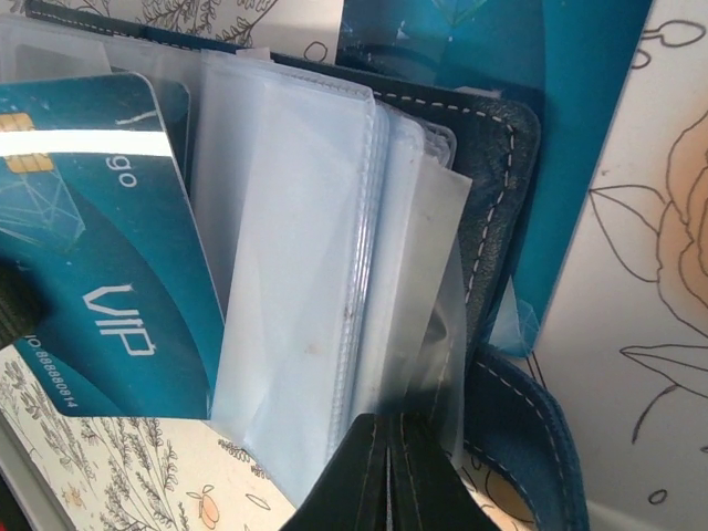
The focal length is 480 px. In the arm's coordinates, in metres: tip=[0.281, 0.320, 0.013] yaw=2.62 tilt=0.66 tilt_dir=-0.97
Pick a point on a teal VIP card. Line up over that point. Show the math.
Teal VIP card: at (75, 216)
Spot straight below the gripper: (411, 427)
Offset right in the image ~ -0.054 m
Offset up in the image ~ 0.045 m
Image right, in the arm's axes = (cos(yaw), sin(yaw)) = (cos(2.62), sin(2.62)) = (-0.867, 0.498)
Image up, in the arm's axes = (-sin(yaw), cos(yaw)) = (-0.498, -0.867)
Move = offset right * image right + offset up * image up = -0.054 * (-0.867, 0.498) + 0.045 * (-0.498, -0.867) = (0.024, -0.066) m
Goal = tip + move = (0.281, 0.320) + (0.024, -0.066) = (0.305, 0.254) m
Length of the move = sqrt(0.024**2 + (-0.066)**2) = 0.070 m
Lined up before moving (within 0.02 m)? 0.070 >= 0.02, so no
